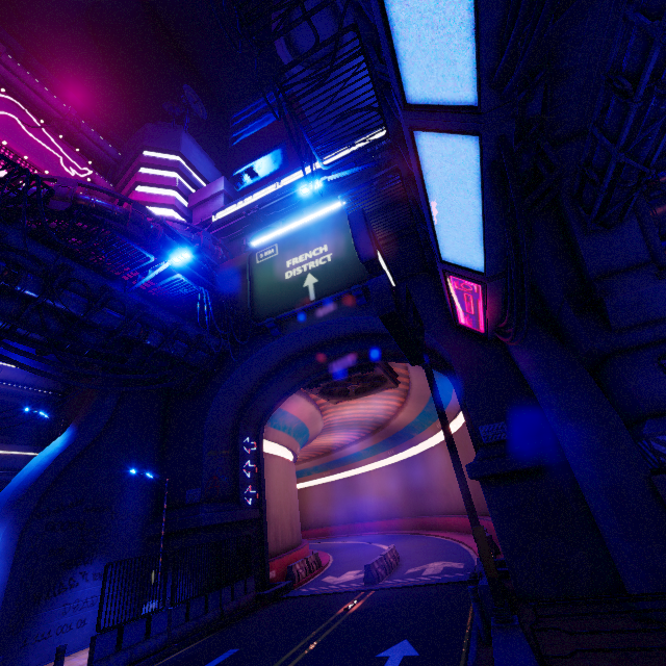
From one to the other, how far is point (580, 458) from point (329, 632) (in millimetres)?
9417

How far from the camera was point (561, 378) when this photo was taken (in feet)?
33.4

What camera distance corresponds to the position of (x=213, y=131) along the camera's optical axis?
5175 centimetres

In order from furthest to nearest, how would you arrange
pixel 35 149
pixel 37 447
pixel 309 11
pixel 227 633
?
pixel 35 149 > pixel 37 447 > pixel 227 633 > pixel 309 11

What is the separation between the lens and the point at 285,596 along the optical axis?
1620cm

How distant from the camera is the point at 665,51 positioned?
6414 mm

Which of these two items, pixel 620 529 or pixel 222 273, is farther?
pixel 222 273

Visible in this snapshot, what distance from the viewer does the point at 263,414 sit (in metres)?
22.3

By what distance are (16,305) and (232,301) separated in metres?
10.5

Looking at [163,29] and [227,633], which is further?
[163,29]

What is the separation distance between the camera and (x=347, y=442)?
157 feet

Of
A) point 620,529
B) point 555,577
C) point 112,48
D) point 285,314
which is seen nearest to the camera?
point 620,529

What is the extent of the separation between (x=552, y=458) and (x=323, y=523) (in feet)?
167

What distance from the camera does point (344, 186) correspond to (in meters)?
25.0

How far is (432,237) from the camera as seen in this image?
31.5ft

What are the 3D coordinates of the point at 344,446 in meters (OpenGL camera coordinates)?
(1.75, -16.68, -48.75)

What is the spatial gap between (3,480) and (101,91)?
204ft

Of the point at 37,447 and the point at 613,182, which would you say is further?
the point at 37,447

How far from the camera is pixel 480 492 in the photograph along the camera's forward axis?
24.7m

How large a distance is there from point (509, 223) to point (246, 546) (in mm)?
18075

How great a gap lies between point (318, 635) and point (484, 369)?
35.5ft

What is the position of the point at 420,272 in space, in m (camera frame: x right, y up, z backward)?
(4.20, 2.91, -15.90)

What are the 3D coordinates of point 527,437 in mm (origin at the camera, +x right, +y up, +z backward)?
(6980, -3761, -11977)
